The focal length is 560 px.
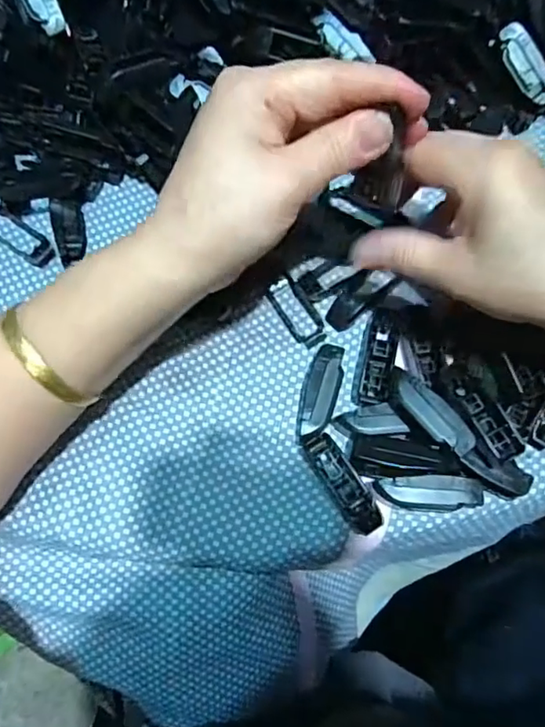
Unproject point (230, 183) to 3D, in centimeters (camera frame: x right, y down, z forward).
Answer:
(-1.5, -6.6, 21.7)

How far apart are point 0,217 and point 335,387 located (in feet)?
0.763

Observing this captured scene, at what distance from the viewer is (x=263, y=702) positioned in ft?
1.190

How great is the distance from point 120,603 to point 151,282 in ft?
0.747

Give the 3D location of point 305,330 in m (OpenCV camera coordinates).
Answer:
(0.019, -0.018, 0.330)

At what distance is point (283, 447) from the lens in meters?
0.307

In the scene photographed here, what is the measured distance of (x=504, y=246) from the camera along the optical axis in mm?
235

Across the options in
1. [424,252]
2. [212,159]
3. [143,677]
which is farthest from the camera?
[143,677]

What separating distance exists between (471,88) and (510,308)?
0.190m

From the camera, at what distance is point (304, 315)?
0.333 metres

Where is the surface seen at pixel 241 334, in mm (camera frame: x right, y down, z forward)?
(-18, -16, 331)

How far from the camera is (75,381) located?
0.244 meters

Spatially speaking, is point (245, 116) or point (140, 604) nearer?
point (245, 116)

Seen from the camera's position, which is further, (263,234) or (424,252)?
(424,252)

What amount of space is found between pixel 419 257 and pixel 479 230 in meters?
0.030

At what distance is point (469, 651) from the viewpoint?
410mm

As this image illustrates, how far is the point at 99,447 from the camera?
310 millimetres

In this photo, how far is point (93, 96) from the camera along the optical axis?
34.6cm

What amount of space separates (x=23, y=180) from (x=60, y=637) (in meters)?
0.284

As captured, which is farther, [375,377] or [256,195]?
[375,377]

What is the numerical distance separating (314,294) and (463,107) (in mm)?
154

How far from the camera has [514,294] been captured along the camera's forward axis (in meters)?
0.241

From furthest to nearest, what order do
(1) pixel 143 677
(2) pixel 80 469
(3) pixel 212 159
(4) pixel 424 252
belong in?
(1) pixel 143 677, (2) pixel 80 469, (4) pixel 424 252, (3) pixel 212 159
